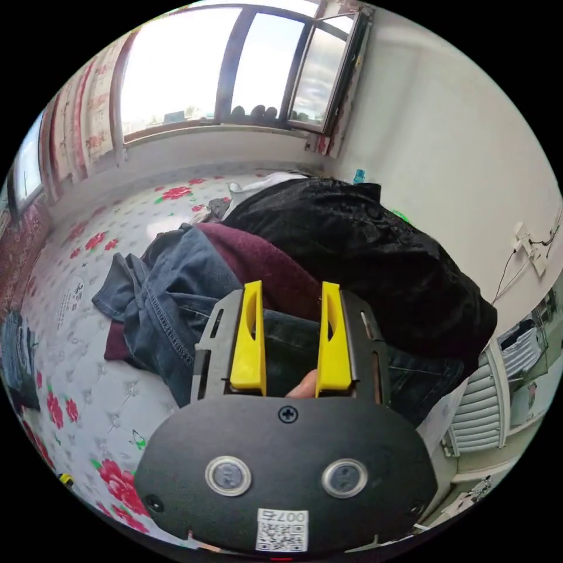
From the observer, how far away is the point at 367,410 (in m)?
0.042

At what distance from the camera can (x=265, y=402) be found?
0.154 ft

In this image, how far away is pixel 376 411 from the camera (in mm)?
41

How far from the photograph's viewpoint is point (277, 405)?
4.6cm

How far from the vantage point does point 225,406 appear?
1.77 inches
